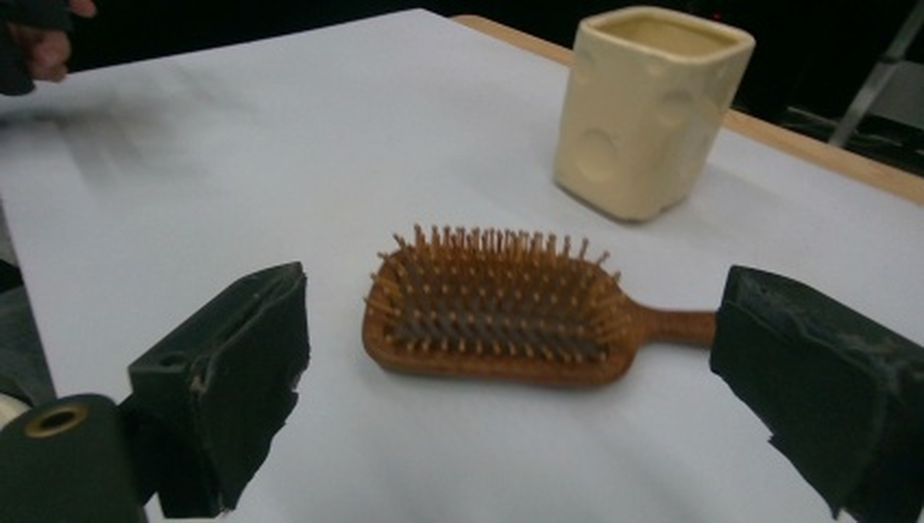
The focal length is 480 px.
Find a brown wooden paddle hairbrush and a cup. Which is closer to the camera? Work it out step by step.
Brown wooden paddle hairbrush: at (489, 308), depth ≈ 21.5 cm
Cup: at (659, 66), depth ≈ 24.4 cm
Depths: 21.5 < 24.4
Closer to the camera: brown wooden paddle hairbrush
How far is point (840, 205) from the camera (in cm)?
34.2
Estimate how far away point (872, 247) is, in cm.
30.8
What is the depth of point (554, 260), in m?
0.239
